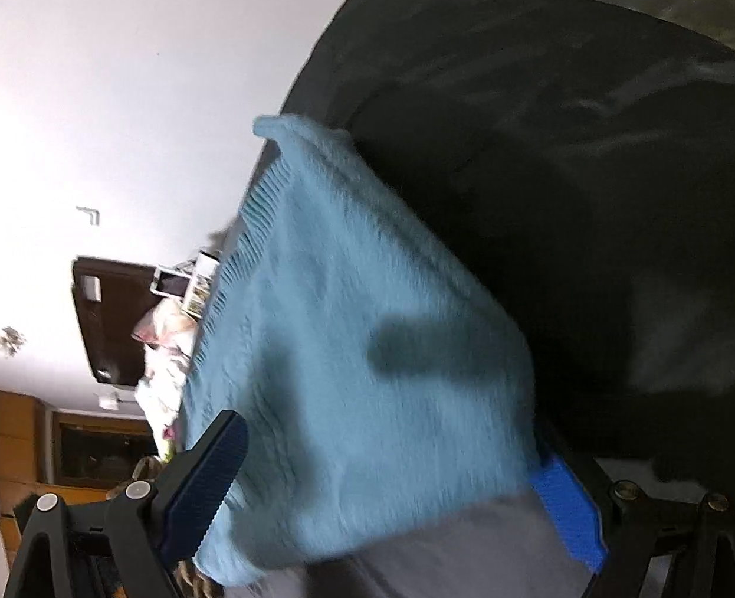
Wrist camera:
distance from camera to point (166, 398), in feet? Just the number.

5.1

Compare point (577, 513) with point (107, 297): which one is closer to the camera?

point (577, 513)

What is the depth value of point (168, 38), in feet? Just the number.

1.9

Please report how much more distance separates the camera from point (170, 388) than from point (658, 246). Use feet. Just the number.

4.8

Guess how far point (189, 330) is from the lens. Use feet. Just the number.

4.0

